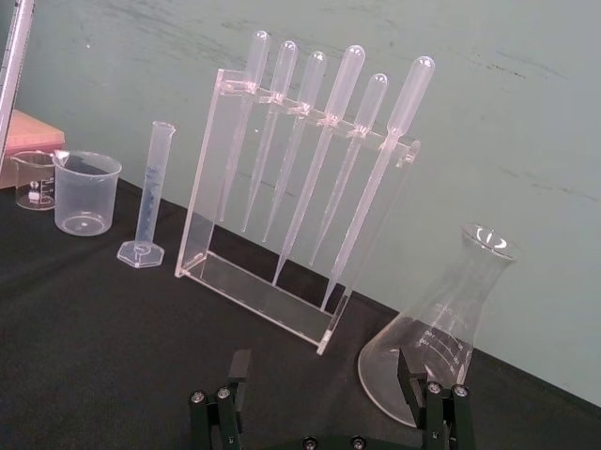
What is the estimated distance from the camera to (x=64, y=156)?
34.5cm

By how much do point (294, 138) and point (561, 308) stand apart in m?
0.533

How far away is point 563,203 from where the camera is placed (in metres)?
0.523

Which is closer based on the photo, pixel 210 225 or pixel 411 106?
pixel 411 106

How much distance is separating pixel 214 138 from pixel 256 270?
15.4 centimetres

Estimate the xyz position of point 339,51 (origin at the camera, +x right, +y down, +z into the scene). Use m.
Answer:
(0.056, -0.287, 0.586)

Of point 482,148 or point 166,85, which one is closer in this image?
point 482,148

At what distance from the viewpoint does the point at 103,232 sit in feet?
1.207

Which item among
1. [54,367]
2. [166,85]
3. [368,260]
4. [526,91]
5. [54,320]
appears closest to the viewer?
[54,367]

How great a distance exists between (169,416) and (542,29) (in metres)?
0.597

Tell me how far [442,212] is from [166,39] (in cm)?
58.6

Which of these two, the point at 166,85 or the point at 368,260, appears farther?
the point at 166,85

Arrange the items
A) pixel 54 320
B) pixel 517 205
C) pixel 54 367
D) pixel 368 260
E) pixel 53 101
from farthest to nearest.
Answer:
pixel 53 101 > pixel 368 260 > pixel 517 205 > pixel 54 320 > pixel 54 367

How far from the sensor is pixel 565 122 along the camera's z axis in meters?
0.493

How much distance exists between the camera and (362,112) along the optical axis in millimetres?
264

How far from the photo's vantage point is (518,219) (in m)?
0.550

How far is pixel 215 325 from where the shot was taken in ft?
1.018

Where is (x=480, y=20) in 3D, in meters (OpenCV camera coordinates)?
(0.239, -0.287, 0.497)

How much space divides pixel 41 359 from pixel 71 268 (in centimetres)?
9.8

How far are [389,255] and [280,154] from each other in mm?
269

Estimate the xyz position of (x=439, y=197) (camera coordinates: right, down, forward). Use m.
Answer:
(0.213, -0.053, 0.584)

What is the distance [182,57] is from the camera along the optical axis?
0.683m

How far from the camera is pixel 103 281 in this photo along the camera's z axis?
31.4 cm
